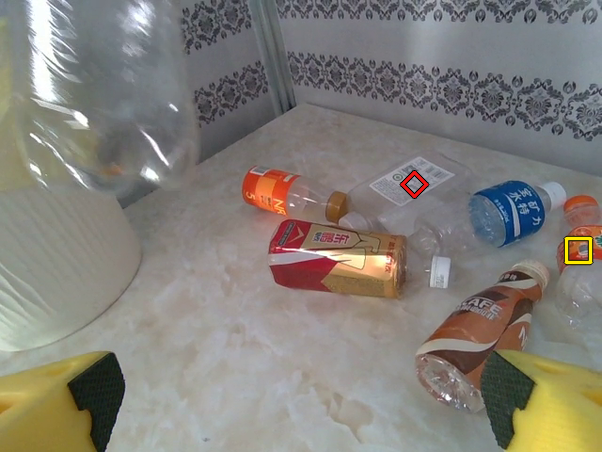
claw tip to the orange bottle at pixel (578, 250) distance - 0.34 m
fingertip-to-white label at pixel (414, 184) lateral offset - 0.14 m to the right
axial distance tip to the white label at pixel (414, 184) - 0.35 m
